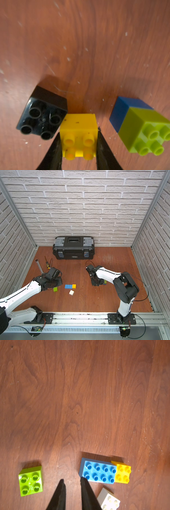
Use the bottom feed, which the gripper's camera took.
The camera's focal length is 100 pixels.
[request] Would moving the gripper 2 centimetres in its pointing direction leave it still before the white square brick near (108, 500)?
[reply] yes
[request] Forward distance along the tool axis, fingertips to the long light blue eight-stud brick near (98, 472)? A rough figure will do. Say it as you would aloud.
[reply] five centimetres
[request] pointing at the white square brick near (108, 500): required horizontal and vertical move
A rough figure will do. Say it as you would aloud.
[reply] right six centimetres; down ten centimetres
[request] For alignment with the long light blue eight-stud brick near (98, 472), would you move the gripper left or right?
[reply] right
